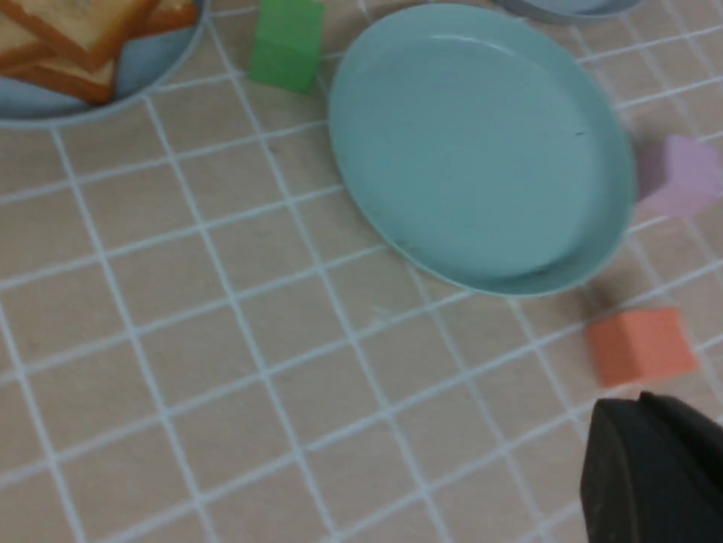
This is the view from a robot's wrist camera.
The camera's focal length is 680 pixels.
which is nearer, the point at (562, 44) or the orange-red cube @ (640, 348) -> orange-red cube @ (640, 348)
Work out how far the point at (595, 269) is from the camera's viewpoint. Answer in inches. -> 14.9
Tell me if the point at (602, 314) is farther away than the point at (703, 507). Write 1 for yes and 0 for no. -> 1
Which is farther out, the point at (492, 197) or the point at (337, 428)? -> point at (492, 197)
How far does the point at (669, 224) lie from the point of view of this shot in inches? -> 17.3
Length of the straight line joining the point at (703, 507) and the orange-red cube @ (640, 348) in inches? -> 11.2
